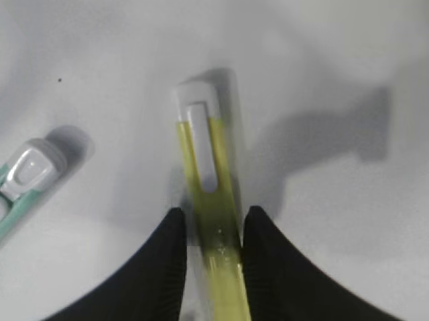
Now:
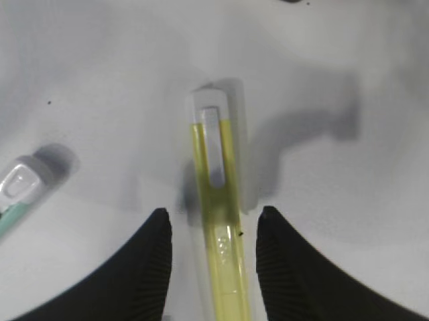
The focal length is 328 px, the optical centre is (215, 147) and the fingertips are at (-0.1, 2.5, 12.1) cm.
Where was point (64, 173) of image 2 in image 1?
[77, 159]
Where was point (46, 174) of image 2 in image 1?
[59, 159]
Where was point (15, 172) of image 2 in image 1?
[26, 157]
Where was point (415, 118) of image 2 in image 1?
out of view
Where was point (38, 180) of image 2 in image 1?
[50, 166]
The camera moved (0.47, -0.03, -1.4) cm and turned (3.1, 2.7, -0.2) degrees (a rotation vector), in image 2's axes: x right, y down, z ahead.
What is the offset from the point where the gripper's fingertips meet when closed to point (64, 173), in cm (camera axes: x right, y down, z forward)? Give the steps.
Match in image 1: (77, 159)
Lens distortion: small
With the camera's turn undone = (77, 159) rotated by (-3.1, -2.7, 0.2) degrees = (58, 177)
Shift in x = 58 - 64 = -6 px, too small to triangulate
Estimated depth ≈ 13.0 cm
Right of the camera = (x - centre x) · depth / focal length = (64 - 215) · 13.0 / 328 = -6.0 cm
Down from the camera = (y - centre y) · depth / focal length = (173 - 147) · 13.0 / 328 = 1.0 cm
Offset = (right, down, depth) - fingertips = (-6.0, 1.0, 13.0) - (-0.1, 2.5, 12.1) = (-5.9, -1.5, 0.9) cm
Is that point where the fingertips would close? no
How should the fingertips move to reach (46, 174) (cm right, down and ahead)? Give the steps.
Match in image 1: (59, 159)
Lens distortion: small
With the camera's turn undone = (59, 159) rotated by (-3.1, -2.7, 0.2) degrees = (39, 177)
Shift in x = 39 - 46 = -7 px, too small to triangulate
Estimated depth ≈ 12.3 cm
Right of the camera = (x - centre x) · depth / focal length = (46 - 215) · 12.3 / 328 = -6.3 cm
Down from the camera = (y - centre y) · depth / focal length = (174 - 147) · 12.3 / 328 = 1.0 cm
Offset = (right, down, depth) - fingertips = (-6.3, 1.0, 12.3) - (-0.1, 2.5, 12.1) = (-6.2, -1.5, 0.2) cm
Is that point where the fingertips would close? no
